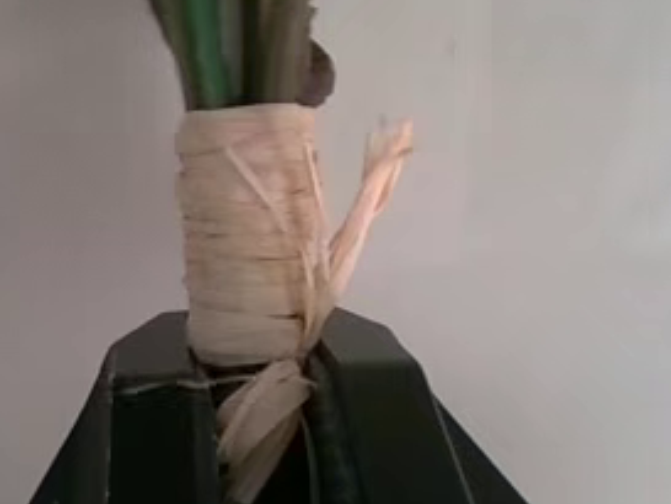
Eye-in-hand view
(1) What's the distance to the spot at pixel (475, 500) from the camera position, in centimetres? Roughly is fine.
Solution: Roughly 7 centimetres from the viewpoint.
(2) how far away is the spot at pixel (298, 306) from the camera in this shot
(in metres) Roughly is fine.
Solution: The camera is 0.08 metres from the spot at pixel (298, 306).
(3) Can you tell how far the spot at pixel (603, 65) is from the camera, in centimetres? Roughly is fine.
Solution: I'd estimate 13 centimetres.
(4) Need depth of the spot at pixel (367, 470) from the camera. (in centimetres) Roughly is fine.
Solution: 7 centimetres or so.
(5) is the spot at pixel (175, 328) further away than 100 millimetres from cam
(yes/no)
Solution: no
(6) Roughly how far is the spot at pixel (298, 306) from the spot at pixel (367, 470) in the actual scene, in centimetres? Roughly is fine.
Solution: roughly 2 centimetres
